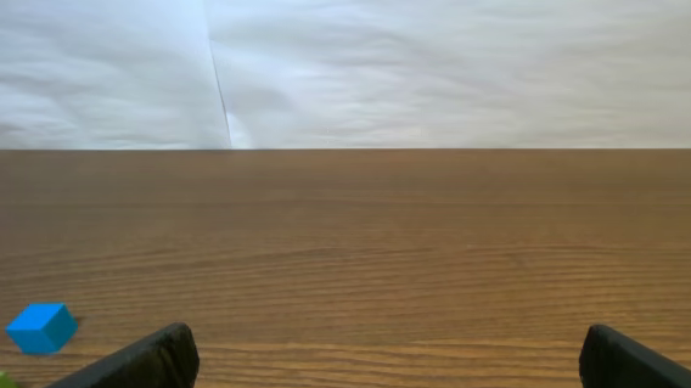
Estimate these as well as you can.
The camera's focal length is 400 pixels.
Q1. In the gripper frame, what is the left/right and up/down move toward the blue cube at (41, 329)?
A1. Left by 25.7 centimeters; down by 13.2 centimeters.

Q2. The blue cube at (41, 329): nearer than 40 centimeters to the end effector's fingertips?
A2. Yes.

